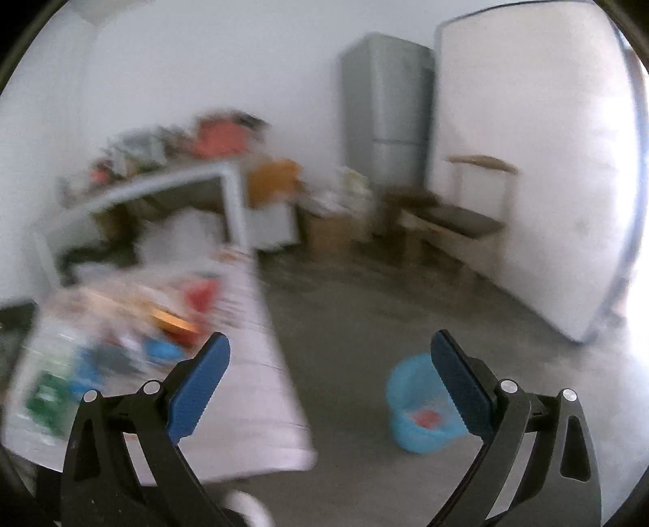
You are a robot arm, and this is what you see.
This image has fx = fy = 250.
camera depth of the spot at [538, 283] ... 94.6 cm
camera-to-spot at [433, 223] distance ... 104.0 cm
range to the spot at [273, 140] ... 187.2 cm
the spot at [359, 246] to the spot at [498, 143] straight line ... 119.7 cm
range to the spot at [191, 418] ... 6.4 cm
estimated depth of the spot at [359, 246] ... 180.2 cm
